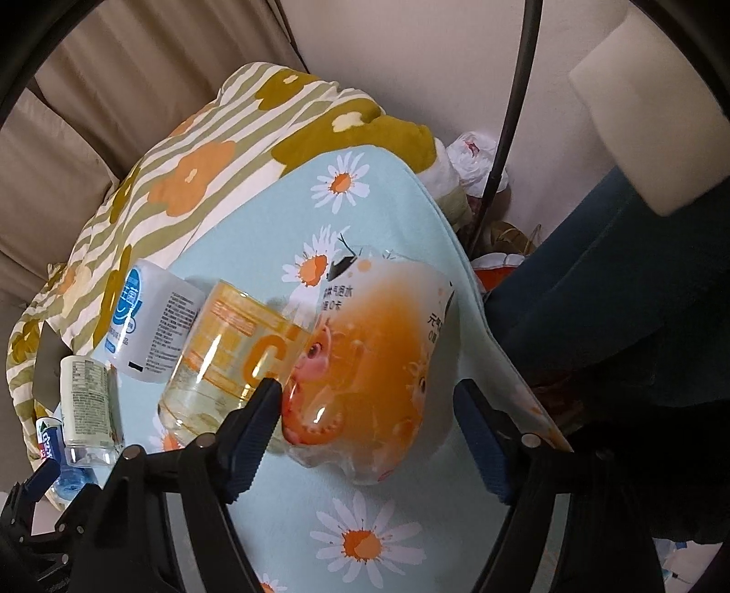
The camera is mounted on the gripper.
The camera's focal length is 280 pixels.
The real-world width of the orange cartoon-label cup at pixel <379, 365> is close to 46 millimeters.
The yellow cup at pixel <237, 356> and the orange cartoon-label cup at pixel <379, 365> sit about 61 millimeters from each other.
The photo places the yellow cup at pixel <237, 356> at a depth of 109 millimeters.
The z-distance from the camera to the orange cartoon-label cup at pixel <379, 365> is 92 millimeters.
